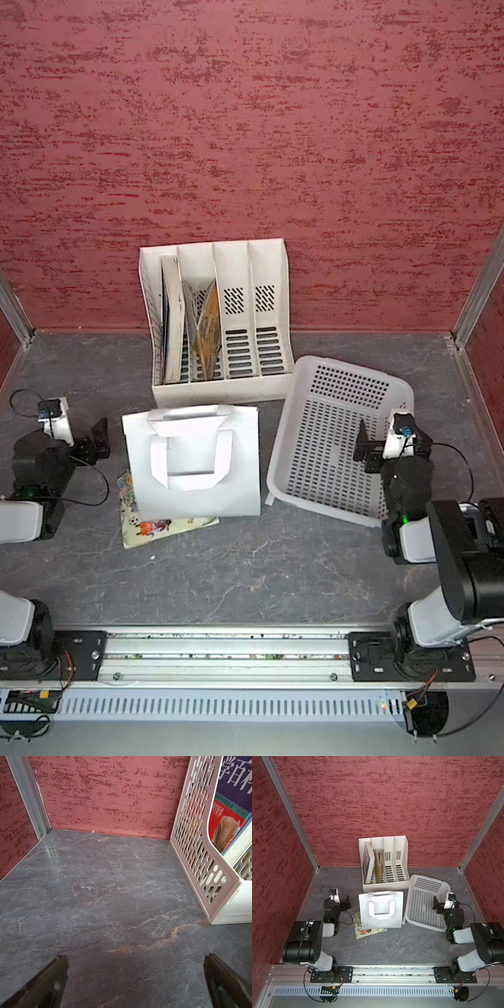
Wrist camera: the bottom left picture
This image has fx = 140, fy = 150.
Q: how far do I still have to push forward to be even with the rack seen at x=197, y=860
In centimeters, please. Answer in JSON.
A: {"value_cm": 19.4}
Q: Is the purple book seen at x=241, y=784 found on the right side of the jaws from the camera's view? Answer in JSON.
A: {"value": true}
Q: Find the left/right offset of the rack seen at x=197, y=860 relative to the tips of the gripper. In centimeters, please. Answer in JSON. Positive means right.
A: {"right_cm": 11.7}
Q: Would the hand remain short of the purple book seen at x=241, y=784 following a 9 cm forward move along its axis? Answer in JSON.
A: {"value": true}
